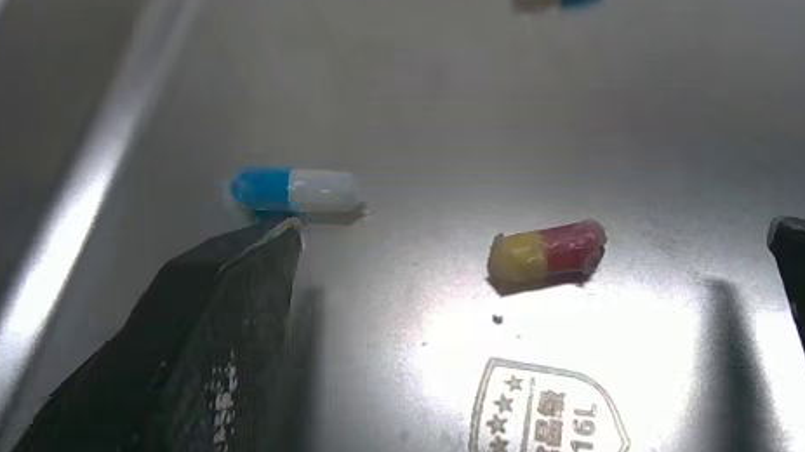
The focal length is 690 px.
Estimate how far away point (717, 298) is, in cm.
11.7
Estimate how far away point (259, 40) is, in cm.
14.6
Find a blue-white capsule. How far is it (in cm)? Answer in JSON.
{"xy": [296, 190], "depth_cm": 12.0}
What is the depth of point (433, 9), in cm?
15.0
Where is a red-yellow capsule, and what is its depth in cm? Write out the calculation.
Position in the image: (545, 254)
Edges: (487, 267), (604, 247)
Span in pixels = sqrt((604 - 487)**2 + (267 - 247)**2) = 119 px
Physical span ~ 2.0 cm
Depth = focal length * physical span / span in pixels = 690 * 2.0 / 119 = 11.6 cm
